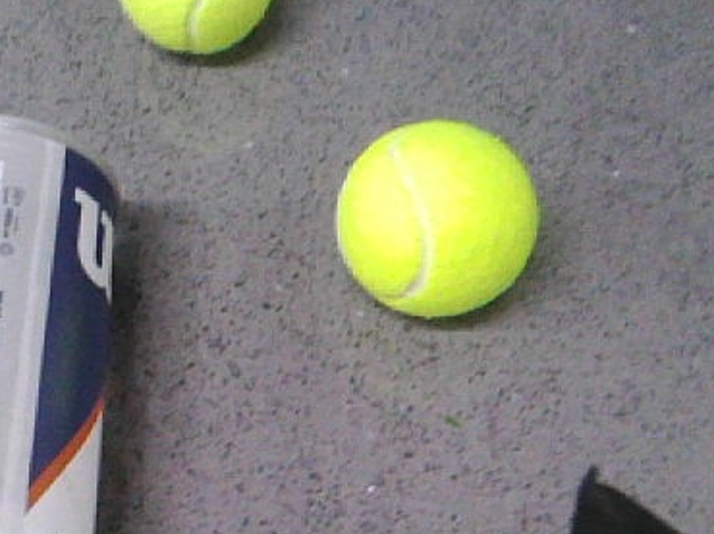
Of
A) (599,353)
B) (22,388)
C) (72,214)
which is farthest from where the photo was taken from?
(599,353)

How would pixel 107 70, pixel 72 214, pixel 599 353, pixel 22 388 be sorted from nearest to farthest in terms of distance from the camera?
pixel 22 388 < pixel 72 214 < pixel 599 353 < pixel 107 70

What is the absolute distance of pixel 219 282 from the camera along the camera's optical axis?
349mm

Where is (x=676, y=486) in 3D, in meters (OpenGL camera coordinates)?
(0.100, -0.070, -0.310)

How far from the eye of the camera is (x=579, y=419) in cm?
32.2

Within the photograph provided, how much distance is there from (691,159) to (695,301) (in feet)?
0.223

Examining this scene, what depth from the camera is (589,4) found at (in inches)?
17.49

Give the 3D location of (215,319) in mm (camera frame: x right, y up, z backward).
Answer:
(-51, -19, -340)

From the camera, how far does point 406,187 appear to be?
302mm

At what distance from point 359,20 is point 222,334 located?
6.89 inches

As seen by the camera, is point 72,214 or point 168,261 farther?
point 168,261

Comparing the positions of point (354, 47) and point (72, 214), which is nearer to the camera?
point (72, 214)

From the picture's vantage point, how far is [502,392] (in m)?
0.327

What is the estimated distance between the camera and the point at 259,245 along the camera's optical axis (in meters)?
0.360

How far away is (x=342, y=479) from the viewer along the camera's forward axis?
1.005 feet

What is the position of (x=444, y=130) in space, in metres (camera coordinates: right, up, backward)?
(0.028, 0.044, -0.315)

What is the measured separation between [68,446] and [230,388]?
0.258 ft

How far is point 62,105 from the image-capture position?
0.400 meters

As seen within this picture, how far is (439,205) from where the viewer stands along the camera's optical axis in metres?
0.299

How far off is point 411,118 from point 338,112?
1.20 inches

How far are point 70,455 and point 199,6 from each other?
20.0 centimetres

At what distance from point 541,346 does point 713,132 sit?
0.418 feet

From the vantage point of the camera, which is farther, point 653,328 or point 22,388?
point 653,328
